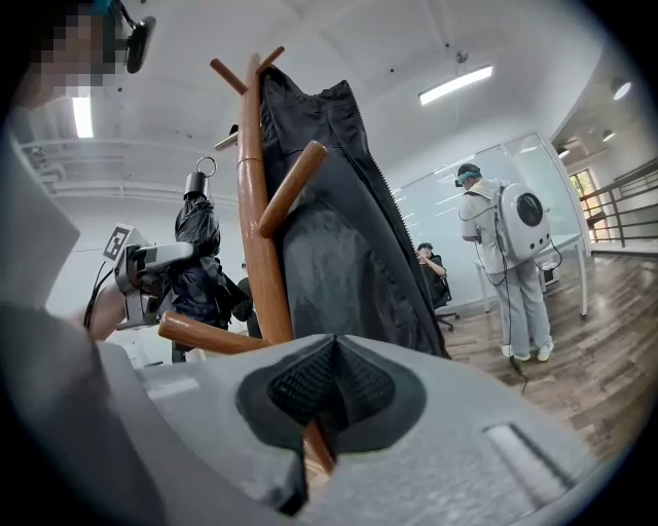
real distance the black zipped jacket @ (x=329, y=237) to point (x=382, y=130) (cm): 368.2
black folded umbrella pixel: (x=200, y=262)
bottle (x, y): not in the image
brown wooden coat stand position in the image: (x=252, y=207)
